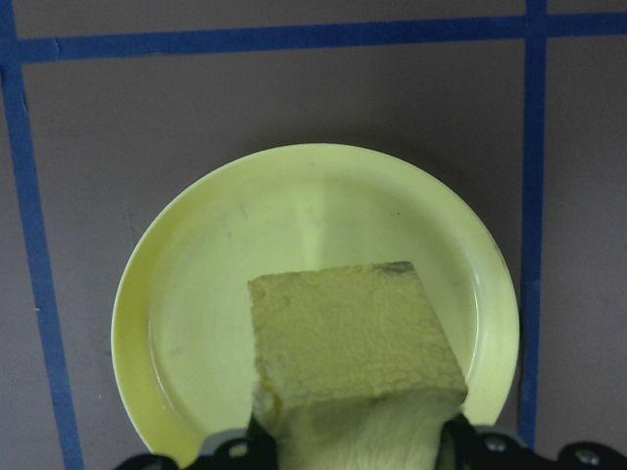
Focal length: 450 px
Prompt: Range to the point at [67, 32]? Roughly is fine.
Response: about 20 centimeters

Prompt: what is distance of the point at [468, 149] to the camera
Roughly is fine.
Response: about 21 centimeters

Prompt: Please report the distance between the lens and the point at [297, 157]. Roughly is fine.
Response: about 20 centimeters

Prompt: I want to know how far the point at [166, 94] is from the camera. Roughly is fine.
Response: about 20 centimeters

Prompt: What is the true 3D distance from the point at [566, 305] to the point at [297, 157]? Roughly is fine.
Response: about 15 centimeters

Prompt: Depth estimate for the point at [79, 103], please. Roughly is fine.
Response: about 20 centimeters

